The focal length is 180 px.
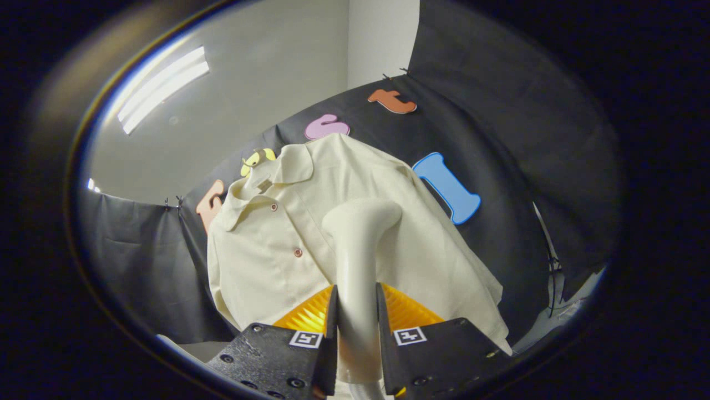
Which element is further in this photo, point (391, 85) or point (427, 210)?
point (391, 85)

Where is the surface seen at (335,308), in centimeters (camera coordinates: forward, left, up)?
(10.3, 1.5, -7.7)

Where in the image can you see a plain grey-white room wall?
(277, 72)

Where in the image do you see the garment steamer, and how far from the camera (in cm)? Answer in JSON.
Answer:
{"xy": [358, 250], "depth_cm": 14.7}

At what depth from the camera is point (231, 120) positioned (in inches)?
55.39

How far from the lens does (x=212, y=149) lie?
1.490 m

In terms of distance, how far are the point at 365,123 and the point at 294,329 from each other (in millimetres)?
843

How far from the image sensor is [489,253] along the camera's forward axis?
0.476m

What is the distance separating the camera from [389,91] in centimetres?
81.6

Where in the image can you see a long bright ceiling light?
(163, 89)

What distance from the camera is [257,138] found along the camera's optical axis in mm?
815

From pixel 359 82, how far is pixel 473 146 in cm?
182.0

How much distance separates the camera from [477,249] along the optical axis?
0.493m

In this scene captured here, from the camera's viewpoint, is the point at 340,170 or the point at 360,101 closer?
the point at 340,170

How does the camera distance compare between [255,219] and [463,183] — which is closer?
[255,219]

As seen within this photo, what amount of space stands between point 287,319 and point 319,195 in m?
0.226

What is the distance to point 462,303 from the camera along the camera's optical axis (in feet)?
0.569

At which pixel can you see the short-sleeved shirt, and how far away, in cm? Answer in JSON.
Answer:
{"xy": [288, 244], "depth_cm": 25.0}

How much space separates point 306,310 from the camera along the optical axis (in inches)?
3.67

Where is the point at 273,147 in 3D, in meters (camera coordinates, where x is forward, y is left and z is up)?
(0.750, 0.407, 0.325)

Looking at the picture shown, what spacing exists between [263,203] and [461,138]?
752mm
